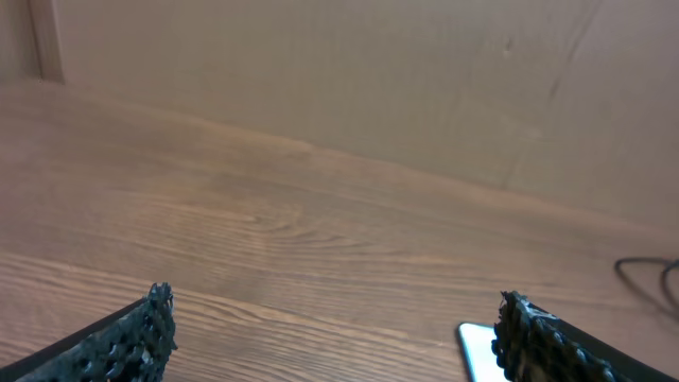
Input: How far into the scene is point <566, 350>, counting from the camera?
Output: About 69 mm from the camera.
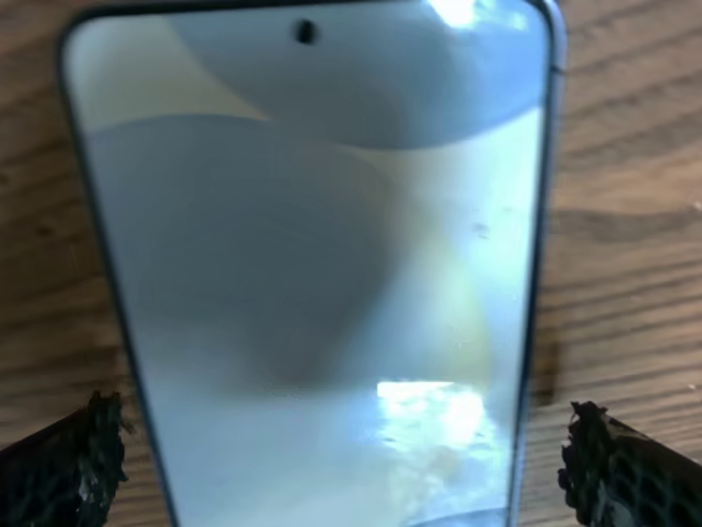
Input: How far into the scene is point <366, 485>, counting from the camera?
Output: About 107 mm from the camera.
